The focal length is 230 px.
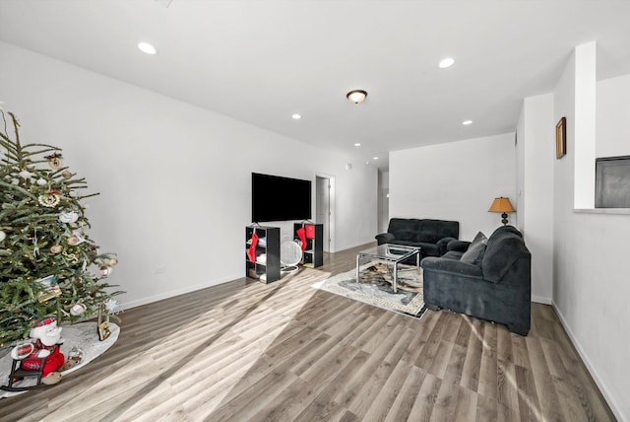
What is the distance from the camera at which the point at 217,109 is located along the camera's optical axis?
352 centimetres

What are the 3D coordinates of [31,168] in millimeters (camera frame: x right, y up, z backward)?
(-2174, 329, -1756)

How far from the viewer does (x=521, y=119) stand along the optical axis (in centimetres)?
337

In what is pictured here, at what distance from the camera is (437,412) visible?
140 cm

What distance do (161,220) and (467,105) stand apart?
180 inches

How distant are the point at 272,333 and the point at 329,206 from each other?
13.7 ft

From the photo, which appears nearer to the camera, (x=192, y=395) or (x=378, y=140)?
(x=192, y=395)

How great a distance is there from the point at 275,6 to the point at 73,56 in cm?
222

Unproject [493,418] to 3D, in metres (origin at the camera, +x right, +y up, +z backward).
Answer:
(1.06, -1.24, -1.36)

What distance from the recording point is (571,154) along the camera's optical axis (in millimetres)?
2213

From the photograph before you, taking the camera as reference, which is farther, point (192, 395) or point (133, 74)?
point (133, 74)

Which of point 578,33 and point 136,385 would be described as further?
point 578,33

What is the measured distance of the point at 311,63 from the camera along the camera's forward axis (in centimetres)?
233

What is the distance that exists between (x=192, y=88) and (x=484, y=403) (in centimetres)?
407

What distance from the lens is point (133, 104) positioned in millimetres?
2836

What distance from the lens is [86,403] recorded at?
1.48 meters

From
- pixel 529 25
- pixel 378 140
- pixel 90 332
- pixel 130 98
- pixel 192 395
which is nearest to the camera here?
pixel 192 395

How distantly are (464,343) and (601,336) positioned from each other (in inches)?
34.6

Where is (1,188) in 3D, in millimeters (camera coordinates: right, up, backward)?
(-2298, 162, -1675)

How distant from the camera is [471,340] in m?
2.15

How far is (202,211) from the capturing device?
349cm

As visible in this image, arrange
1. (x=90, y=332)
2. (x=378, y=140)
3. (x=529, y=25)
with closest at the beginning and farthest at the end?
1. (x=529, y=25)
2. (x=90, y=332)
3. (x=378, y=140)

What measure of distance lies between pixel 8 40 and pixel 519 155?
6276mm
